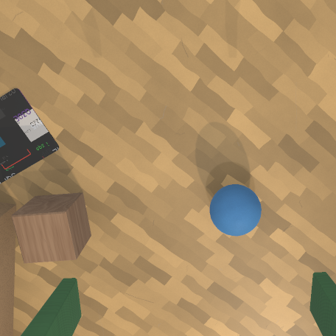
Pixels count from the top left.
Does the ball lie closer than 180 millimetres to the tips of the claw?
(A) No
(B) Yes
B

Does the card lie closer than 400 millimetres to the tips of the claw?
(A) No
(B) Yes
B

Does the block at (52, 227) lie closer than 300 millimetres to the tips of the claw?
(A) No
(B) Yes
B

